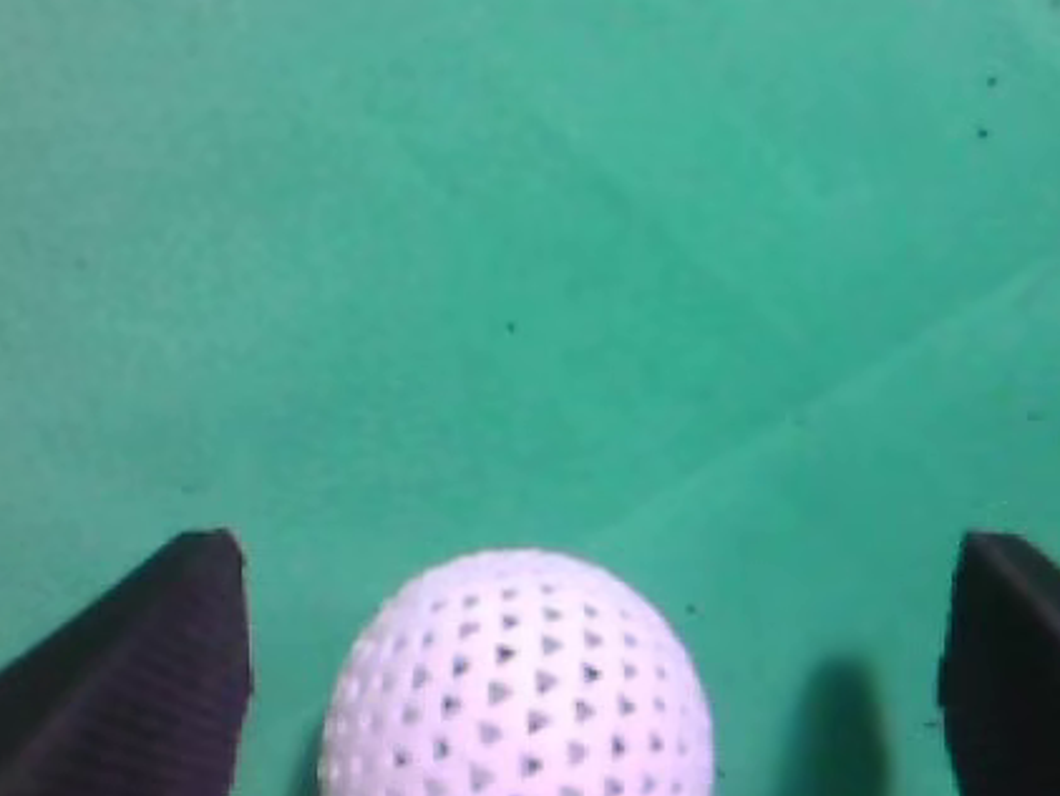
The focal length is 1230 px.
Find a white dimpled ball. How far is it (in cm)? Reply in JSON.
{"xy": [519, 731], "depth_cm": 11.2}
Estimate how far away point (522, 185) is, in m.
0.15
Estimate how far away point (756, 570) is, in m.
0.15
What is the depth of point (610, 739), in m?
0.11
